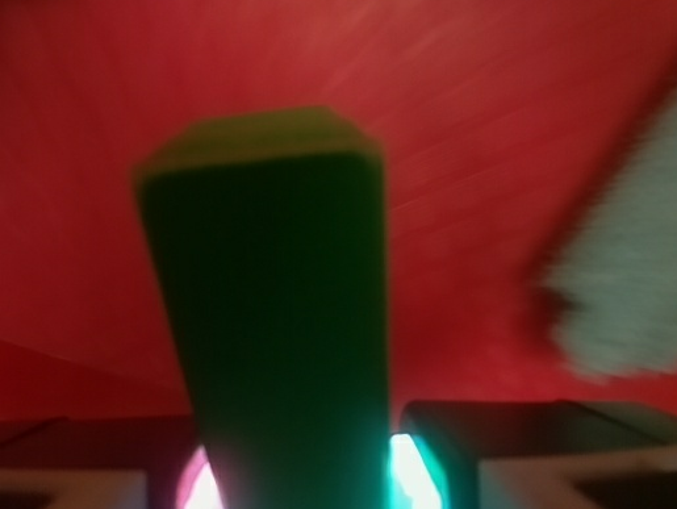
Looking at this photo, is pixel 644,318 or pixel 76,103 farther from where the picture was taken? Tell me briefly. The farther one is pixel 644,318.
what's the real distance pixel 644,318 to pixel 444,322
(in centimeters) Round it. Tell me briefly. Roughly 4 centimeters in a straight line.
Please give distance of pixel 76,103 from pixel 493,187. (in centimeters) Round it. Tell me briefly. Around 8 centimeters.
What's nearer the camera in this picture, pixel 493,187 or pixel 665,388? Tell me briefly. Closer: pixel 493,187
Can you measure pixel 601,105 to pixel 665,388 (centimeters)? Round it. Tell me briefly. I'd say 8 centimeters.
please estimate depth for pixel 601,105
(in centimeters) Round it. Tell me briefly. Its depth is about 9 centimeters.
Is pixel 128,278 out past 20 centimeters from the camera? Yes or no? No.
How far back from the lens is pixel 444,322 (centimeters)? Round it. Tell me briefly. 10 centimeters, roughly.
